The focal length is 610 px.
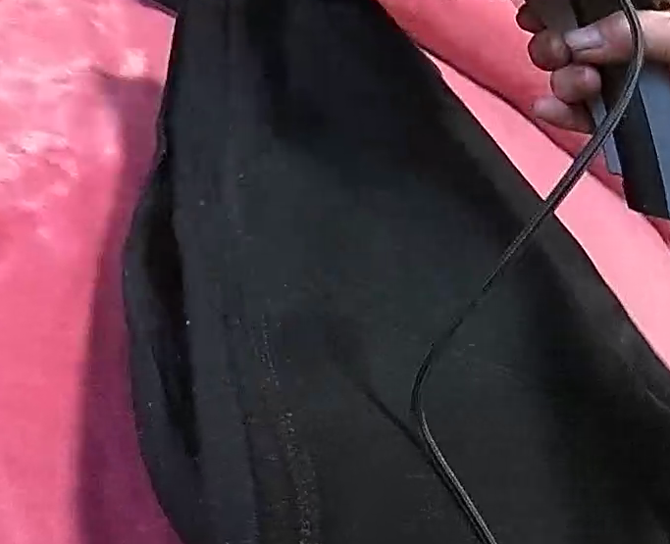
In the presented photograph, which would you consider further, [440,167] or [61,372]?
[440,167]

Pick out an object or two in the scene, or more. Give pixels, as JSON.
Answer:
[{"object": "black cable", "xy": [416, 399]}]

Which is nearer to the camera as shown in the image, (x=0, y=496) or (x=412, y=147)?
(x=0, y=496)

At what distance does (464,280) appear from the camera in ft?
0.810

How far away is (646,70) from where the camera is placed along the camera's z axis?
0.218 metres

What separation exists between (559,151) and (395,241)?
99.9cm

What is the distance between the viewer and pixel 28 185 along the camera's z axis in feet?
0.801

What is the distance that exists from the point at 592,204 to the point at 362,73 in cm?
79.4

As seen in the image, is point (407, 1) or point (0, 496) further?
point (407, 1)

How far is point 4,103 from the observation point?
0.919 ft

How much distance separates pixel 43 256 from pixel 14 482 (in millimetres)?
100

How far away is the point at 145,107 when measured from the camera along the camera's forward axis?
0.339 meters

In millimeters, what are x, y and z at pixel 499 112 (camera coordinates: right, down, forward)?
(273, -279, 967)

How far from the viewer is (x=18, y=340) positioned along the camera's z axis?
186 mm

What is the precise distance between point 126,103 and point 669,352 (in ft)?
2.190

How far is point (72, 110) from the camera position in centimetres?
30.2

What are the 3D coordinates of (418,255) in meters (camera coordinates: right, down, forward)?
(0.033, -0.007, 0.240)

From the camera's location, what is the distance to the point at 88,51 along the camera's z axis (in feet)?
1.184
